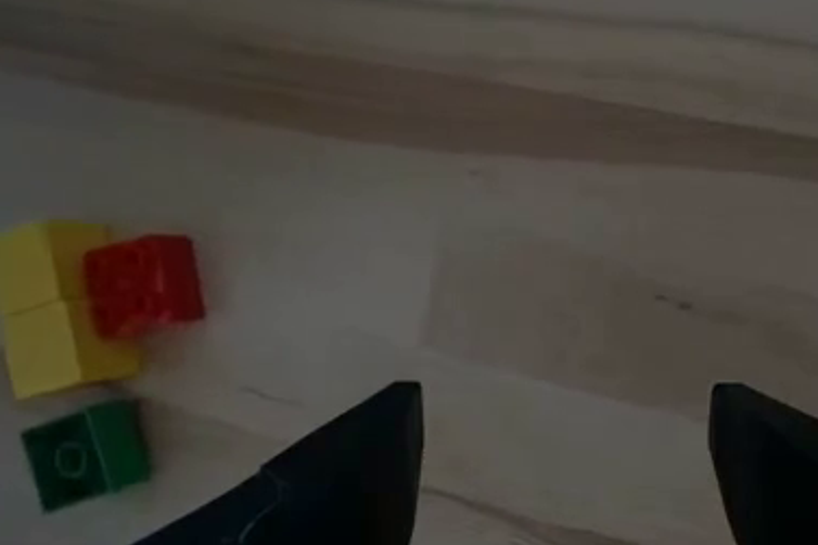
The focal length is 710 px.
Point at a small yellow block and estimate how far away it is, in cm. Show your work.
Position in the image: (61, 359)
Endpoints: (62, 303), (78, 384)
Apparent size = √((78 - 62)² + (384 - 303)²) = 83 px
Real size ≈ 2.9 cm
Distance from the camera = focal length · real size / apparent size = 710 · 2.9 / 83 = 24.8 cm
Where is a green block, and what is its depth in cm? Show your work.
Position in the image: (87, 450)
Endpoints: (76, 413), (101, 494)
Apparent size = √((101 - 76)² + (494 - 413)²) = 85 px
Real size ≈ 3.0 cm
Distance from the camera = focal length · real size / apparent size = 710 · 3.0 / 85 = 25.1 cm
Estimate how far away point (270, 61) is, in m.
0.255
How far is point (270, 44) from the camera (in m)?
0.255
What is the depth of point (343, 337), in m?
0.250
